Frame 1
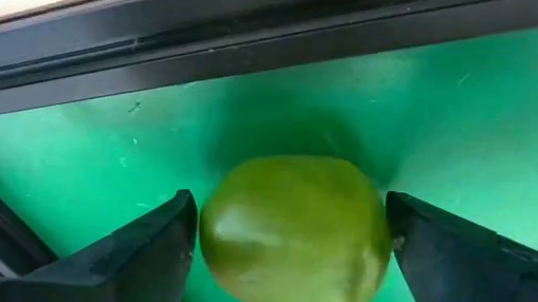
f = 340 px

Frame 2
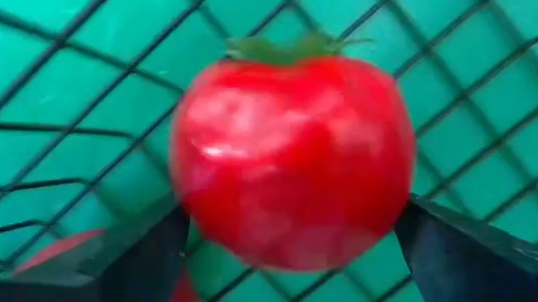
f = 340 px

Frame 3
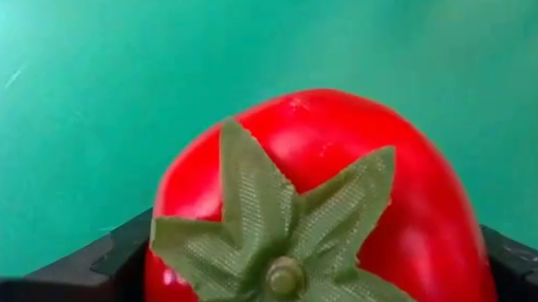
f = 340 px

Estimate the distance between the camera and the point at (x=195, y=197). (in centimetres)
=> about 7cm
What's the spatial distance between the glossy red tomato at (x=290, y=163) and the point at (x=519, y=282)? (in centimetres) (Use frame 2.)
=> about 5cm
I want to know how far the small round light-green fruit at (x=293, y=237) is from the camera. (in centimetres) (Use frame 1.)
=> about 9cm
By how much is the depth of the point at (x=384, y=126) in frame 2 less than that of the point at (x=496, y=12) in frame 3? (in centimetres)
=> 10cm
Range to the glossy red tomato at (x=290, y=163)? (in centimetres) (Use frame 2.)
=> about 8cm
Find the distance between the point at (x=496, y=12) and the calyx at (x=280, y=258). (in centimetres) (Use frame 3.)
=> about 20cm
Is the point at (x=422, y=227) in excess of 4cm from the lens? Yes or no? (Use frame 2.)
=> yes
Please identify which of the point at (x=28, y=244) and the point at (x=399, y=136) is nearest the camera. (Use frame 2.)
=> the point at (x=399, y=136)
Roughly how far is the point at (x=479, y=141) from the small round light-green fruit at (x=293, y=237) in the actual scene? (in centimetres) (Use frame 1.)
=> about 6cm
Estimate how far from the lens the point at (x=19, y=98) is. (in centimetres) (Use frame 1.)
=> about 9cm
